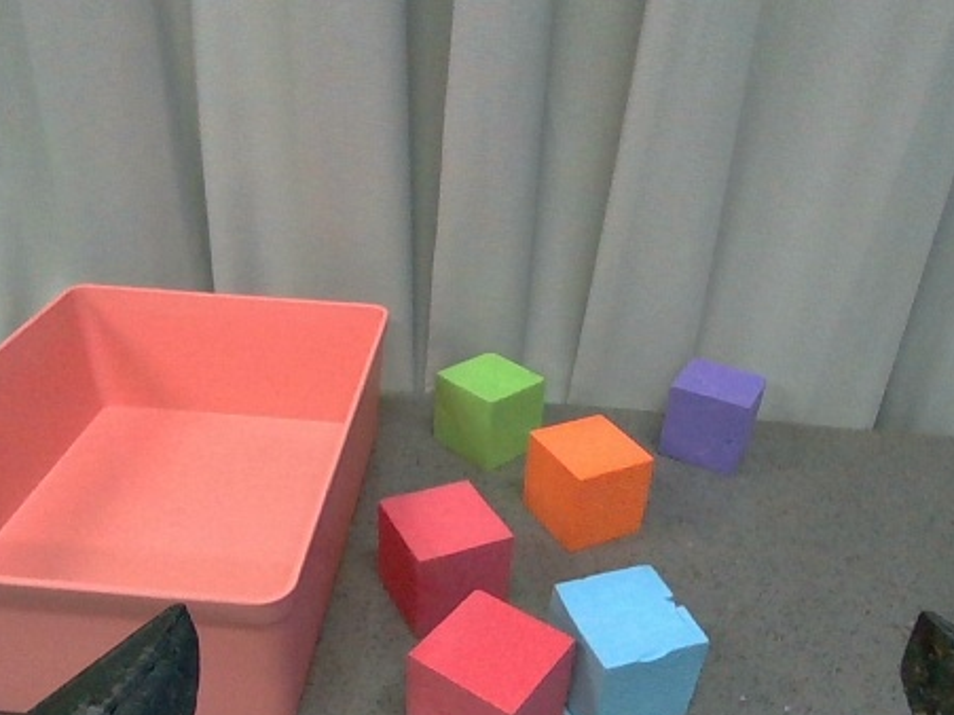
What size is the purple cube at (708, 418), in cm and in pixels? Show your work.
True size ≈ 7.9 cm
Edges: (696, 464), (724, 366)
Size in pixels = √((724 − 696)² + (464 − 366)²) = 102 px
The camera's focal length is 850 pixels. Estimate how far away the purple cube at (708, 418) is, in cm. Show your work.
Distance = focal length × true size / size in pixels = 850 × 7.9 / 102 = 65.8 cm
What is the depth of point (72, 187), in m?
0.64
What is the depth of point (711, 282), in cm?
67.7
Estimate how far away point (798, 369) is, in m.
0.70
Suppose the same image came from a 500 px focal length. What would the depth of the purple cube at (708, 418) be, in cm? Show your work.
Distance = focal length × true size / size in pixels = 500 × 7.9 / 102 = 38.7 cm
